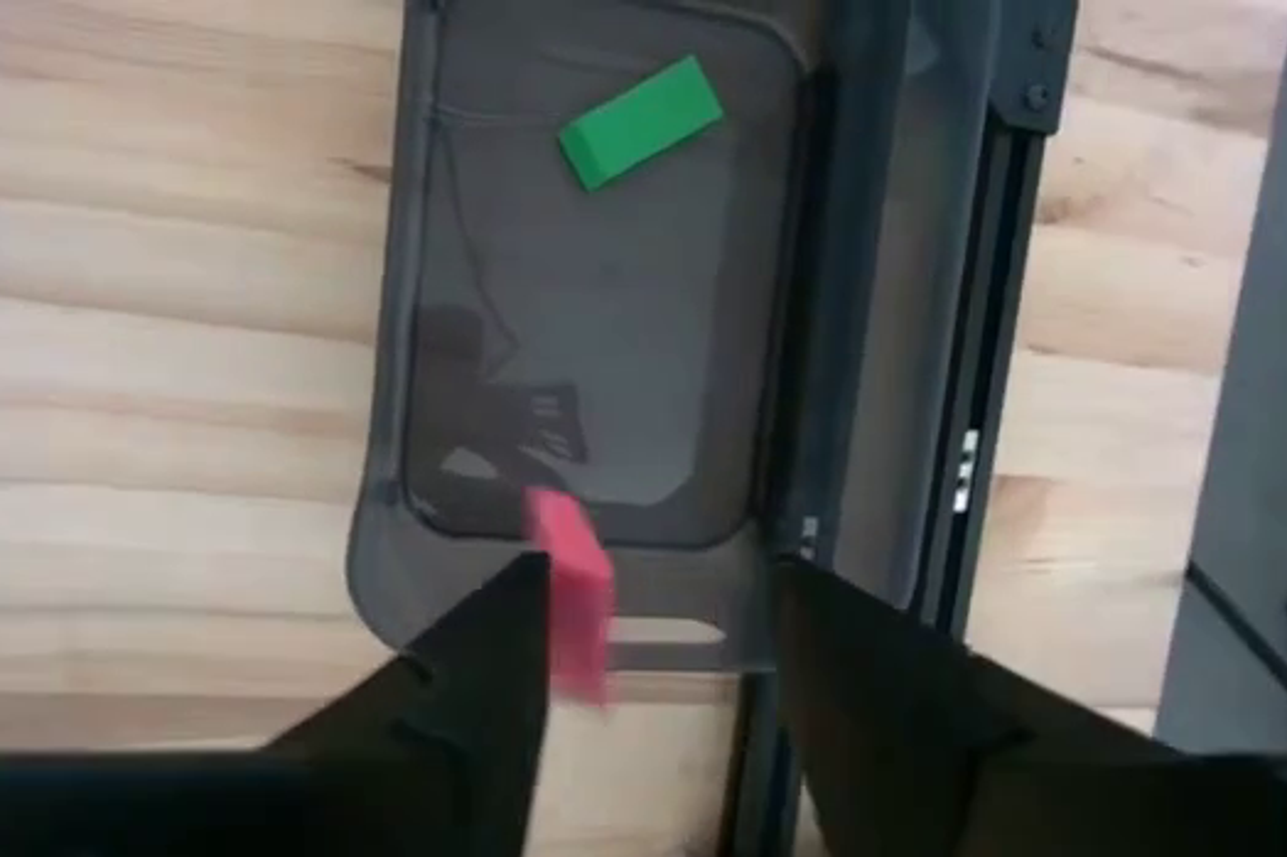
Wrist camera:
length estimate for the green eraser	0.052 meters.
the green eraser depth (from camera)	0.245 meters.
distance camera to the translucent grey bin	0.249 meters.
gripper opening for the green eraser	0.021 meters.
